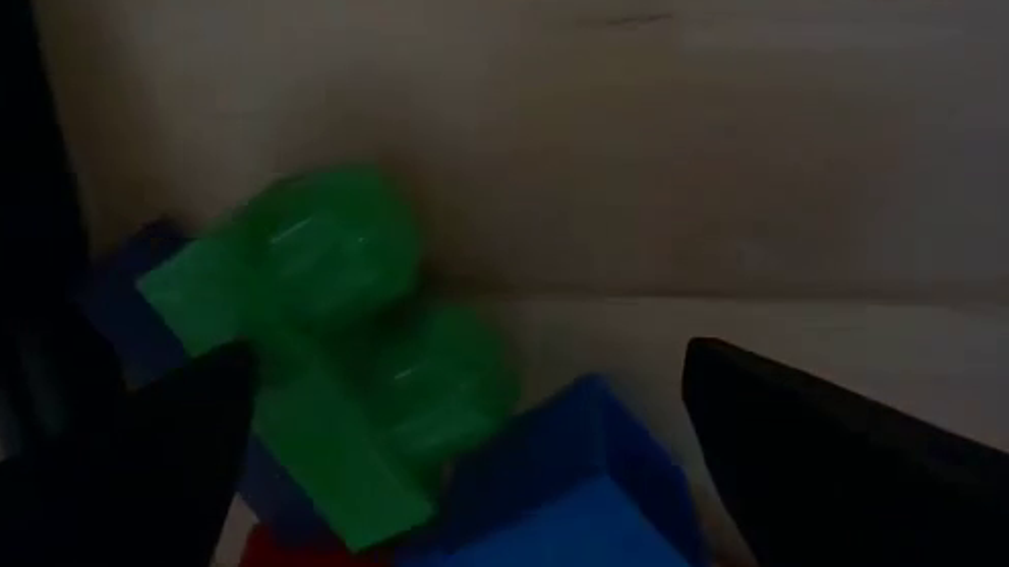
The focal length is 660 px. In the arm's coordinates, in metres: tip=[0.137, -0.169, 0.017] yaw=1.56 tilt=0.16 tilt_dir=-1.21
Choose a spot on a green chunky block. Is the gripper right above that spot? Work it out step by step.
Green chunky block: at (340, 348)
Going straight down, the gripper lands at: (480, 334)
Error right in the image ≈ -0.025 m
Error up in the image ≈ -0.002 m
Image right, in the arm's axes = (cos(yaw), sin(yaw)) = (cos(1.56), sin(1.56)) = (0.011, 1.000)
Image up, in the arm's axes = (-sin(yaw), cos(yaw)) = (-1.000, 0.011)
Move = error right × image right + error up × image up = -0.025 × (0.011, 1.000) + (-0.002) × (-1.000, 0.011) = (0.002, -0.025) m
Target = tip + move = (0.137, -0.169) + (0.002, -0.025) = (0.139, -0.194) m
Distance to move = √(0.002² + (-0.025)²) = 0.025 m
Lined up (within 0.02 m)? 0.025 ≥ 0.02, so no
